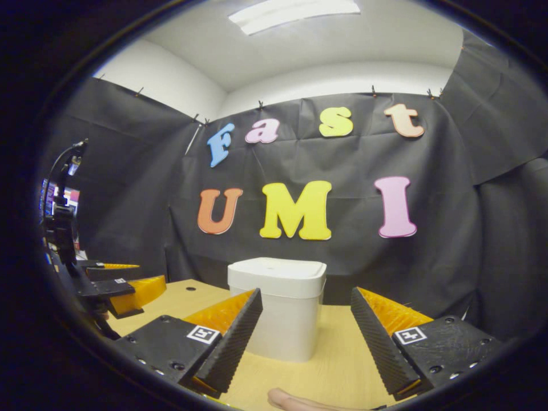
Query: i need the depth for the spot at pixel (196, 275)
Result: About 99.4 cm.
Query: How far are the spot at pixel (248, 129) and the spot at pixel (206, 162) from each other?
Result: About 38.3 cm.
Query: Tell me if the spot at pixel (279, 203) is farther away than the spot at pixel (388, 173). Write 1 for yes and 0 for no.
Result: 1
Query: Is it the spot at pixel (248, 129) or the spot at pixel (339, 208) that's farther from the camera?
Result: The spot at pixel (248, 129).
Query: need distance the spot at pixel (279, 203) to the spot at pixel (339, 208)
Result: About 29.6 cm.
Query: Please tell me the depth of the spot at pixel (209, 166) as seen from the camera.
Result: About 119.1 cm.
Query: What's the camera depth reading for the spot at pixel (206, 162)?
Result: About 121.3 cm.
